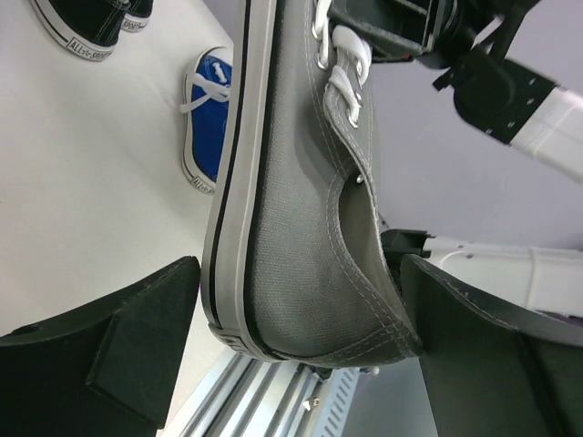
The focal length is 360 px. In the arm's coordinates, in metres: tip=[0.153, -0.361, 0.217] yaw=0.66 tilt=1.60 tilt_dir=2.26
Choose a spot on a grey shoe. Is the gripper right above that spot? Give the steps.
Grey shoe: pixel (298, 287)
Where the gripper would land: (298, 264)
Offset right in the picture: about -0.006 m
Offset up in the picture: about -0.016 m
Picture right, in the arm's axes = (cos(yaw), sin(yaw)) = (cos(0.66), sin(0.66)) = (0.790, 0.613)
Picture up, in the arm's axes = (-sin(yaw), cos(yaw)) = (-0.613, 0.790)
Move = offset right * picture right + offset up * picture up = -0.006 * (0.790, 0.613) + (-0.016) * (-0.613, 0.790) = (0.005, -0.016) m
Target = tip + move = (0.153, -0.361) + (0.005, -0.016) = (0.158, -0.377) m
Distance to move = sqrt(0.005^2 + (-0.016)^2) = 0.017 m
Lined up (within 0.02 m)? 0.017 < 0.02, so yes
